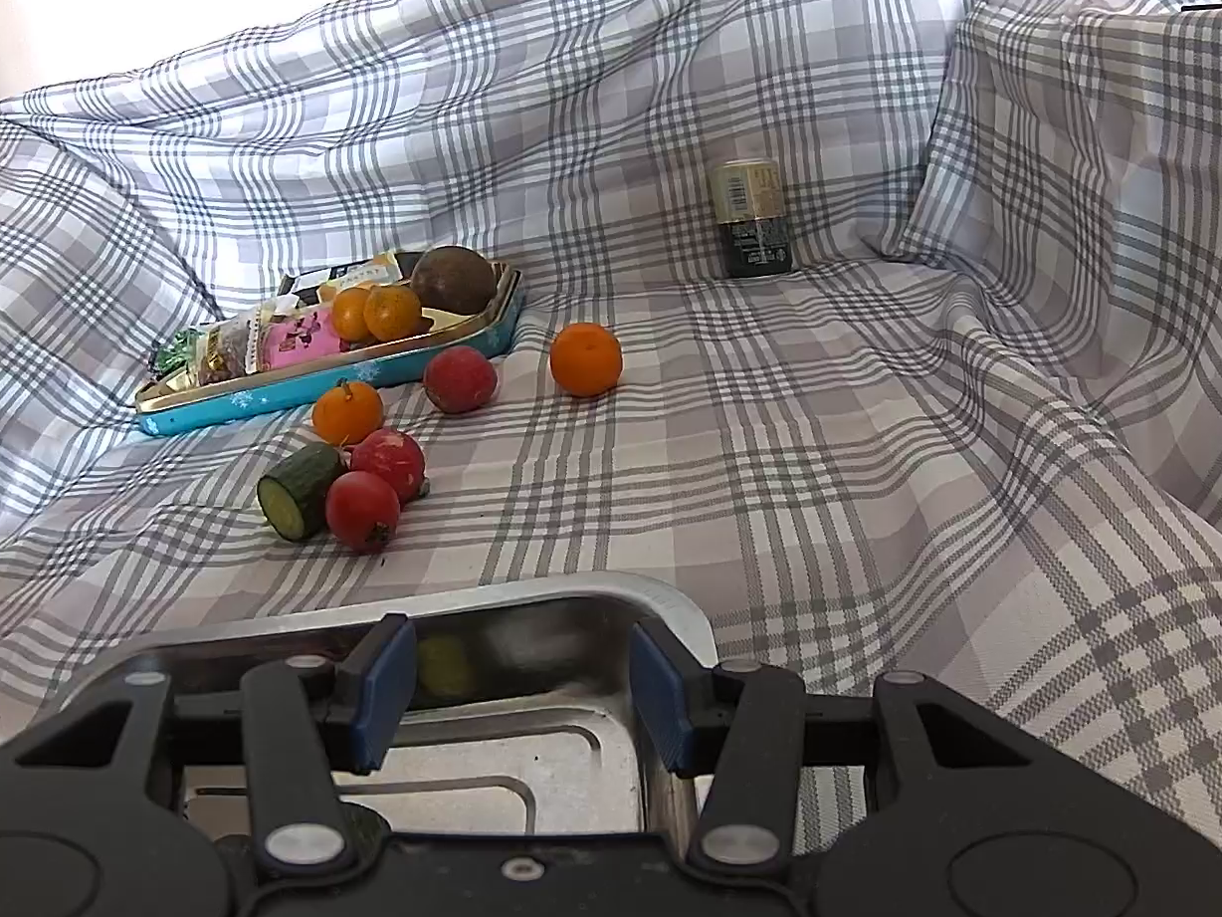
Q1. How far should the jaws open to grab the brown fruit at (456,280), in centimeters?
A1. 6.1

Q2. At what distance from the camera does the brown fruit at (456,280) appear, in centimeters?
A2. 52.1

